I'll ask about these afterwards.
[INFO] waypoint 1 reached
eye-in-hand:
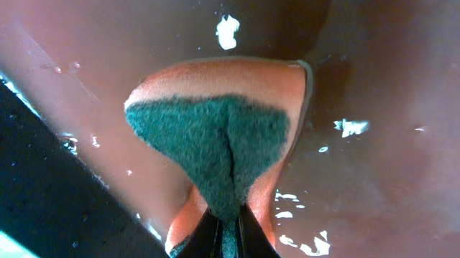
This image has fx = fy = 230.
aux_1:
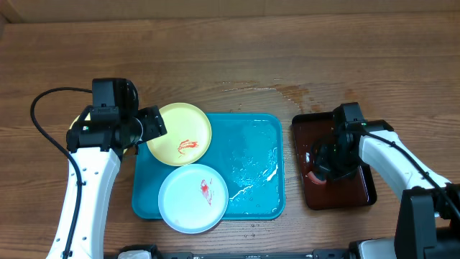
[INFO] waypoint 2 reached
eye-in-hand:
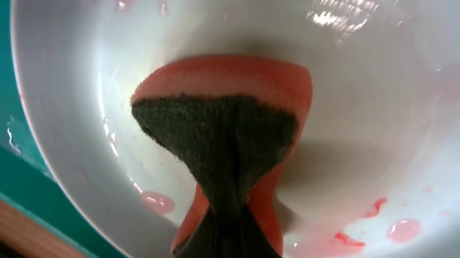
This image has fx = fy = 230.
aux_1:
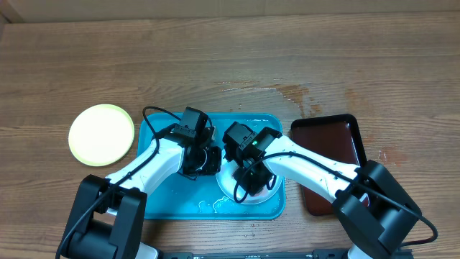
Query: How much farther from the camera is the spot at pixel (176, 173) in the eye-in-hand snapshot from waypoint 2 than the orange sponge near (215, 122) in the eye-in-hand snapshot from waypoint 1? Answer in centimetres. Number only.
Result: 3.6
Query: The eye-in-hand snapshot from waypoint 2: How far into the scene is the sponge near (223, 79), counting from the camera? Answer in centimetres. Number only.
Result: 7.2
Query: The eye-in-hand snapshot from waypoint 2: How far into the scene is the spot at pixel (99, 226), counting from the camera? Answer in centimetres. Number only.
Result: 12.0
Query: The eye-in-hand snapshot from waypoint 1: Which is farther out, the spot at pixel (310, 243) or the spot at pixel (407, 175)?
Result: spot at pixel (310, 243)
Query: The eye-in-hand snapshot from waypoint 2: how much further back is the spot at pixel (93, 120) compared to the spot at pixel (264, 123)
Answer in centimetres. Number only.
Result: 3.8
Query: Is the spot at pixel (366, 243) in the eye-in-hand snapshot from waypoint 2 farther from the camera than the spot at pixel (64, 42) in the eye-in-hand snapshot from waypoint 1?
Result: yes
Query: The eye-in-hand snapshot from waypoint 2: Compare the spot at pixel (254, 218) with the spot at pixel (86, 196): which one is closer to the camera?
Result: spot at pixel (254, 218)
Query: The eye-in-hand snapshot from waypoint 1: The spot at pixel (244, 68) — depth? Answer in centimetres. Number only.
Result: 7.6
